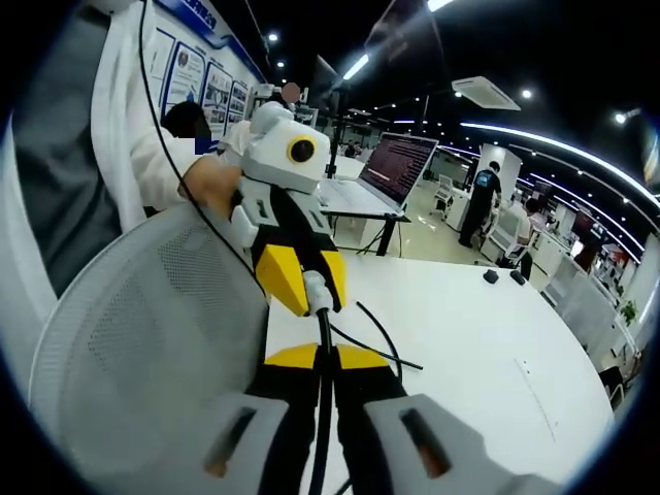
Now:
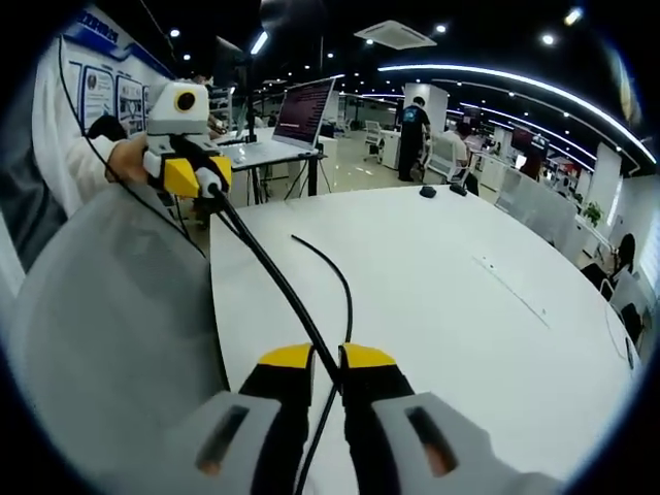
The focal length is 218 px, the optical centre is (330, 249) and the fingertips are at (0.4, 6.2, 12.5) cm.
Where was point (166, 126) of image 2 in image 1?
[270, 173]
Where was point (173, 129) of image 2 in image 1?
[278, 179]
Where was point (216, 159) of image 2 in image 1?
[328, 256]
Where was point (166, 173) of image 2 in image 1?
[262, 264]
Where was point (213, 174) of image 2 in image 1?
[325, 288]
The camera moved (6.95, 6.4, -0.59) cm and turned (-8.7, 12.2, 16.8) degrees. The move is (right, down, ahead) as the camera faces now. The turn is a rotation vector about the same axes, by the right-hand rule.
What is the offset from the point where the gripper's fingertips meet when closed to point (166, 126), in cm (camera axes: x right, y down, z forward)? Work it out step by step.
Match in image 1: (270, 173)
Lens distortion: too large to triangulate
Depth ≈ 15.7 cm
Right of the camera ≈ -17.8 cm
Down from the camera ≈ -13.4 cm
From the fingertips = (right, down, depth) − fingertips = (-17.8, -13.4, 15.7) − (0.4, 6.2, 12.5) = (-18.2, -19.6, 3.2) cm
Is that point where the fingertips would close? no
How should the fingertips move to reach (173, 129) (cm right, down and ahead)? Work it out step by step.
Match in image 1: (278, 179)
Lens distortion: too large to triangulate
Depth ≈ 16.6 cm
Right of the camera ≈ -17.2 cm
Down from the camera ≈ -13.2 cm
From the fingertips = (right, down, depth) − fingertips = (-17.2, -13.2, 16.6) − (0.4, 6.2, 12.5) = (-17.6, -19.4, 4.1) cm
Is that point where the fingertips would close? no
